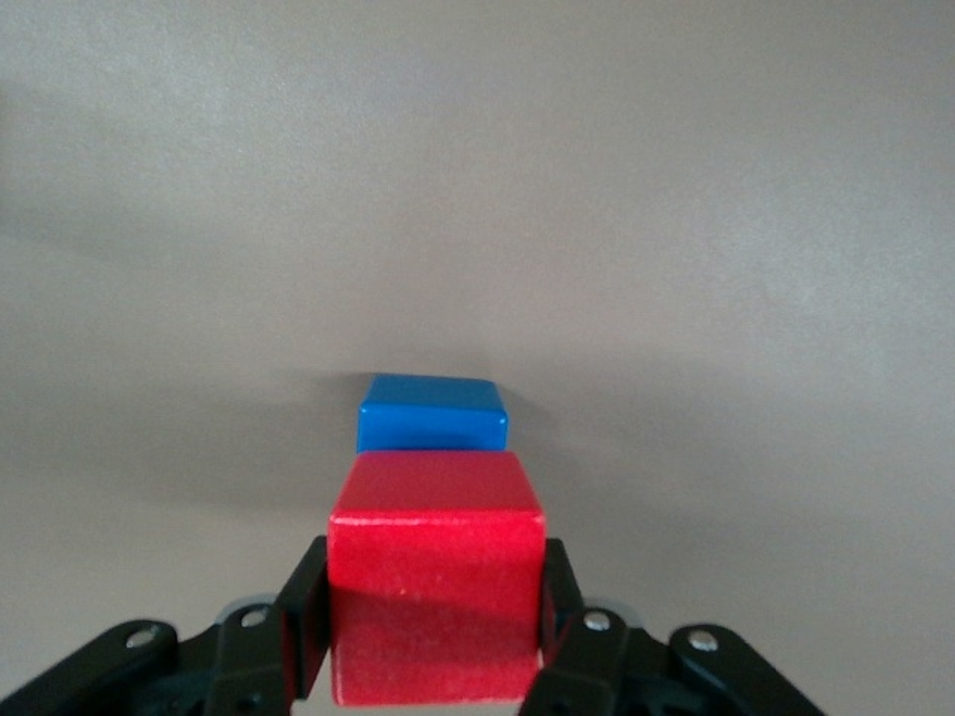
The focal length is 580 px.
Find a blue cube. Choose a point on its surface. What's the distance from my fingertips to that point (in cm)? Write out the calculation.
Where the fingertips would meet: at (443, 570), depth ~ 16.4 cm
Blue cube: at (430, 413), depth ~ 18.9 cm
Ahead = object depth - fingertip depth = 18.9 - 16.4 = 2.5 cm
Right of the fingertips ~ -0.6 cm
Down from the fingertips ~ -4.2 cm
Total distance = sqrt(ahead**2 + right**2 + down**2) = sqrt(2.5**2 + (-0.6)**2 + (-4.2)**2) = 4.9 cm
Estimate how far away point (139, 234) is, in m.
0.213
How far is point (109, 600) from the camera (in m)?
0.238
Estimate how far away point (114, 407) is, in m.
0.224
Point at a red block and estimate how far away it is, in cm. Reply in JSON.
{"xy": [434, 573], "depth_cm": 13.1}
